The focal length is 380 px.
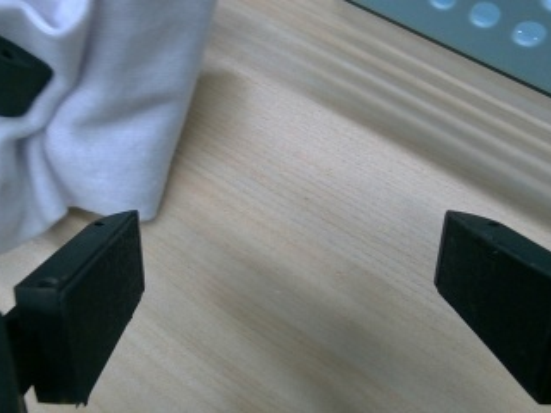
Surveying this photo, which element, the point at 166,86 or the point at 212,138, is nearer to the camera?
the point at 166,86

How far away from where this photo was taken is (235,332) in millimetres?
127

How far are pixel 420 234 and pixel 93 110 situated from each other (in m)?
0.114

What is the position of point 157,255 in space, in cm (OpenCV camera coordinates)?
(-4.3, 1.8, 13.4)

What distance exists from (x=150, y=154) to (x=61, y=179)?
0.103 ft

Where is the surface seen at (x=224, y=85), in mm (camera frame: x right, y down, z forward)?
(-21, -49, 151)

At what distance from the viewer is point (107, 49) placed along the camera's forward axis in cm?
10.1

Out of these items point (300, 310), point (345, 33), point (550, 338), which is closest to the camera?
point (550, 338)

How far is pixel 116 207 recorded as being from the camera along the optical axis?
127mm

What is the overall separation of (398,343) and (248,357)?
4.9 cm

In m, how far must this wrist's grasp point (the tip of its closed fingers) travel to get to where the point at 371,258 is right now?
0.037

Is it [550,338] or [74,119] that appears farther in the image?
[74,119]

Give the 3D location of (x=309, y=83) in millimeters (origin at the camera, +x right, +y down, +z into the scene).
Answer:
(13, -49, 150)

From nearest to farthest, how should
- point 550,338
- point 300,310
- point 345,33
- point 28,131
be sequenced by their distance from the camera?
point 550,338 < point 28,131 < point 300,310 < point 345,33

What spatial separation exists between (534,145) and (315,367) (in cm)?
11.1

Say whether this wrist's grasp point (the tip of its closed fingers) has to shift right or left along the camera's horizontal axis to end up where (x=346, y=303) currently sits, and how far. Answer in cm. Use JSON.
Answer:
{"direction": "right", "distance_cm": 2.1}

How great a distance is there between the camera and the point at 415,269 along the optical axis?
5.10 inches

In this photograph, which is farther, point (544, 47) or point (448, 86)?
point (448, 86)

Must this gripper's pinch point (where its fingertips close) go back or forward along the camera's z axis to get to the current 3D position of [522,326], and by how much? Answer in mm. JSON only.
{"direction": "back", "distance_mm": 40}

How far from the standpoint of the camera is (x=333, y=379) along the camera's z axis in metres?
0.122

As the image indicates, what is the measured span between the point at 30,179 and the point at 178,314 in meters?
0.066

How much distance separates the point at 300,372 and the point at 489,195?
90 millimetres

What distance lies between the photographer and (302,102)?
0.148 meters

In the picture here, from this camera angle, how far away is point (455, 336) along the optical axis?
0.124 metres

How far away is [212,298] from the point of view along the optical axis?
13.0 cm

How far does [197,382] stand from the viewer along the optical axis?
12.3 centimetres

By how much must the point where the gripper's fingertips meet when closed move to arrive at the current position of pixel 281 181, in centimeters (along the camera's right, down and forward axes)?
(-0.1, -1.6, 2.7)
